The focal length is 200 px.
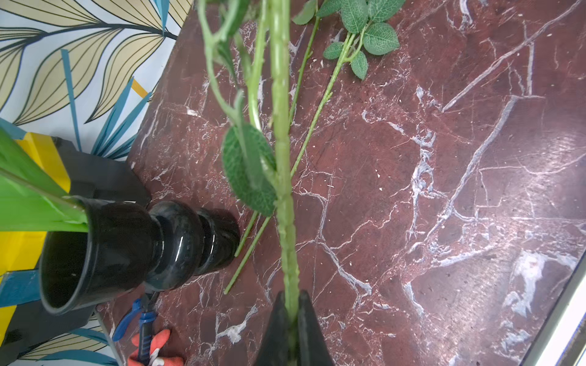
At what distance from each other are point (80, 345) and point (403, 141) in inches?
29.83

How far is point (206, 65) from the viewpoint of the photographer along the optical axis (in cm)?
42.3

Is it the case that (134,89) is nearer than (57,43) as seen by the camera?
No

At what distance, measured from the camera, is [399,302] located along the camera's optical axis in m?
0.220

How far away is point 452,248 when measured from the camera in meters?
0.208

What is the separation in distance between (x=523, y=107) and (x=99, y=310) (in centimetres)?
78.0

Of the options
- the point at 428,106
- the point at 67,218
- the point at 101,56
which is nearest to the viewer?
the point at 67,218

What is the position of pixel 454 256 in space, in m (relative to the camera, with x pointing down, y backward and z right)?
(0.070, -0.206, 0.163)

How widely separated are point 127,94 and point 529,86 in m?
0.691

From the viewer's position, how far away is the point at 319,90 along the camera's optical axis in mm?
301

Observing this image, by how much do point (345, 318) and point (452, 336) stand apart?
0.103 m

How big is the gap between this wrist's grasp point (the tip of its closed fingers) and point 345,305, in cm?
18.1

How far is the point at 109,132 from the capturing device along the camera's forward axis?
484 mm

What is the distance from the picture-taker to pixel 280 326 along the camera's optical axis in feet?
0.234

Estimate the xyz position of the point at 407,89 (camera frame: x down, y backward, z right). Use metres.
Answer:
(-0.105, -0.249, 0.139)

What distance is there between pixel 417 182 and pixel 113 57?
622 millimetres

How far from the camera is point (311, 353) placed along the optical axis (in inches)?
2.42

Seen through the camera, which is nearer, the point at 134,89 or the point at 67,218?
the point at 67,218

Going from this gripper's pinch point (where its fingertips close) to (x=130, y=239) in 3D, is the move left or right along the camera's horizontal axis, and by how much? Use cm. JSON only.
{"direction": "left", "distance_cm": 15.0}

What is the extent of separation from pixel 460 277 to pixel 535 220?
8.0 cm

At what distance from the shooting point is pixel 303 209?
28.4 centimetres

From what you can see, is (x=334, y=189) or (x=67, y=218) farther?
(x=334, y=189)

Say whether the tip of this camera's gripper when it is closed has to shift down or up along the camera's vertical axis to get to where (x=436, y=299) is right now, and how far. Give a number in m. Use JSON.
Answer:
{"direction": "down", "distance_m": 0.060}

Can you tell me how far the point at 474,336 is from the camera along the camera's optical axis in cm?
19.1

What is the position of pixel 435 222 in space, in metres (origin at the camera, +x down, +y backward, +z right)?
(0.040, -0.217, 0.151)

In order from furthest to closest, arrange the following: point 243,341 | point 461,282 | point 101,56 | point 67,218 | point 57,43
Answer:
1. point 101,56
2. point 57,43
3. point 243,341
4. point 461,282
5. point 67,218

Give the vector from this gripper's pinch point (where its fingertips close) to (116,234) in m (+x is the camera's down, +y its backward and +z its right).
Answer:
(-0.008, -0.086, -0.156)
